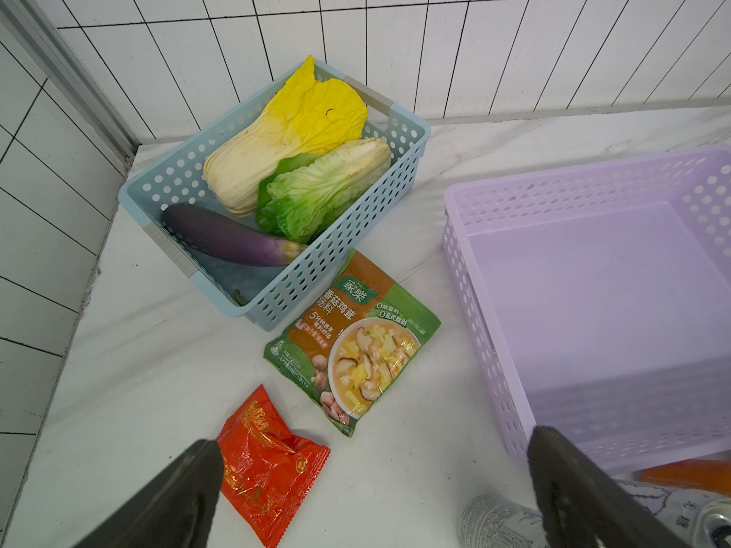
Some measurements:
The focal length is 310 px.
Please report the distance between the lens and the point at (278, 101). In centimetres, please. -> Estimated at 36.6 centimetres.
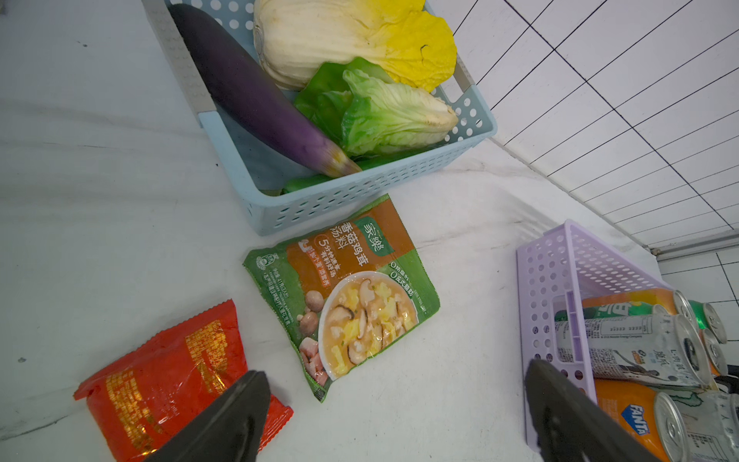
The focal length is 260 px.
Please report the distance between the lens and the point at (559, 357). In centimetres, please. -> Estimated at 29.3 centimetres.
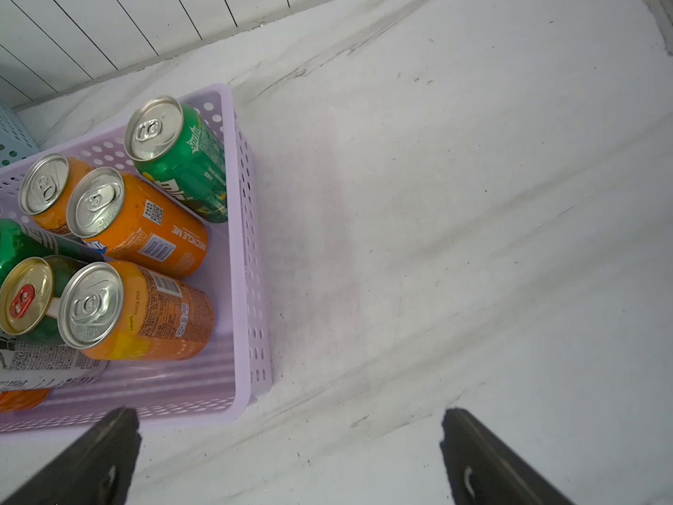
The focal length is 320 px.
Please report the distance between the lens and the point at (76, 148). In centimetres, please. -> Estimated at 28.5 centimetres.
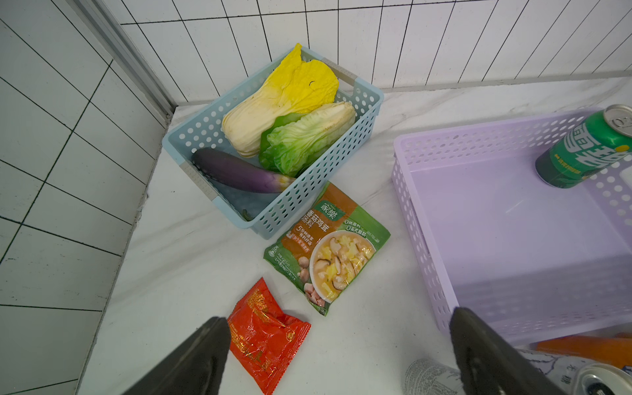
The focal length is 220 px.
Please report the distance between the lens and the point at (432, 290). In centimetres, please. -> Estimated at 28.5 centimetres.
